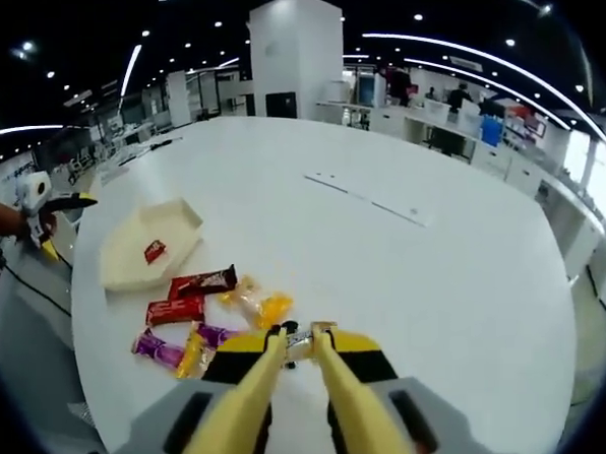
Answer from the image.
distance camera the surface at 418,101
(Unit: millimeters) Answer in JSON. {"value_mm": 4938}
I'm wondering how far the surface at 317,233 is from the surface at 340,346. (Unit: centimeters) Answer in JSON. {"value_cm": 25.1}
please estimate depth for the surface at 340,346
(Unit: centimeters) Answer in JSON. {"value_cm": 8.2}
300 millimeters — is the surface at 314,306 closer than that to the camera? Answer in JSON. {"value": true}
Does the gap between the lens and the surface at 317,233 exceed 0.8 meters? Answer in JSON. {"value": false}
